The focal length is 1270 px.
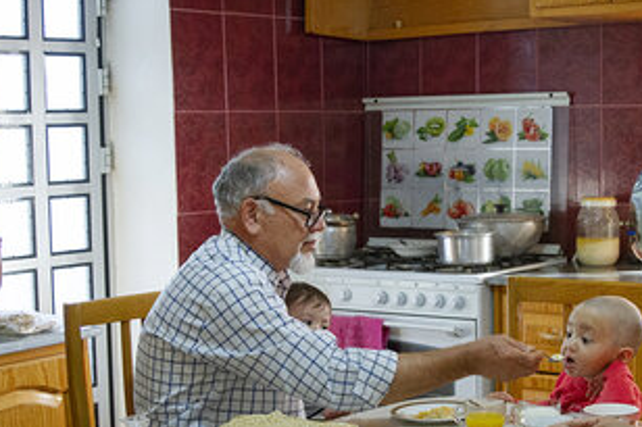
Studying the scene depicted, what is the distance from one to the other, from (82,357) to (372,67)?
2.86 metres

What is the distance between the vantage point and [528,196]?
475 centimetres

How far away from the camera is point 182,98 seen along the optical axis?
14.5ft

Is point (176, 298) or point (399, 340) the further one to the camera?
point (399, 340)

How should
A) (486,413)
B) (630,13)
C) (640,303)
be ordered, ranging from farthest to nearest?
(630,13) → (640,303) → (486,413)

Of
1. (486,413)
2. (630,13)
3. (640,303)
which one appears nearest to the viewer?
(486,413)

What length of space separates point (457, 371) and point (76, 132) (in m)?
2.28

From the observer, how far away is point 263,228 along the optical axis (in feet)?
8.74

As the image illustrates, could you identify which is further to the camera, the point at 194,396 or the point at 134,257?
the point at 134,257

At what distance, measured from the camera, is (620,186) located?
452 centimetres

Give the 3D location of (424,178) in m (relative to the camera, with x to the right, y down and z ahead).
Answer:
(0.41, -0.14, 5.02)

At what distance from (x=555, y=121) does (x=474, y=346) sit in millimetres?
2264

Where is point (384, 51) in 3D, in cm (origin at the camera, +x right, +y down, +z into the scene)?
(26, -66, 519)

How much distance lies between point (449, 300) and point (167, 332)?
180 centimetres

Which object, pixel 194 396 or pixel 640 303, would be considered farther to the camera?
pixel 640 303

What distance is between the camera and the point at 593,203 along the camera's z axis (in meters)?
4.40

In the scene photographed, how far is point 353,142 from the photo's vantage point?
5.18 meters

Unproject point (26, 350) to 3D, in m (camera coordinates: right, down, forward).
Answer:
(-0.74, 0.35, 3.24)

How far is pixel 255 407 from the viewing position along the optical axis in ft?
8.32

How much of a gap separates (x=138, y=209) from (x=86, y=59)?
55 cm

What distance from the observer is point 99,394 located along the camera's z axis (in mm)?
4463

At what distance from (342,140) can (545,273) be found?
4.04 ft

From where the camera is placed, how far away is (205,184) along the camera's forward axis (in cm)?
449
